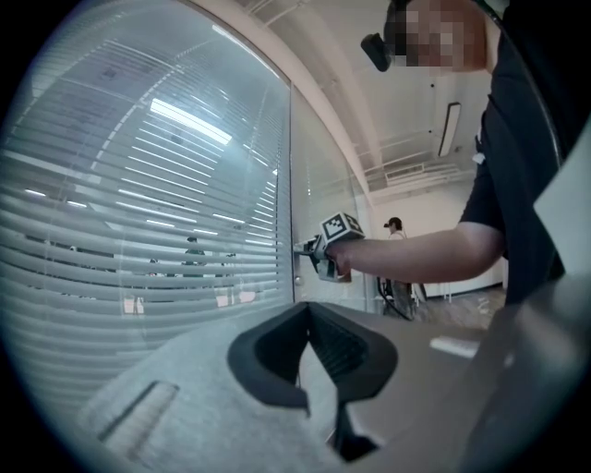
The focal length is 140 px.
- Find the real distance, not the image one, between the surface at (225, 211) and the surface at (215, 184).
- Approx. 2.7 inches
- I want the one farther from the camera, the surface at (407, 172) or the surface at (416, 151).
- The surface at (407, 172)
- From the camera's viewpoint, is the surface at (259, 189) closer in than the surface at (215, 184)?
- No
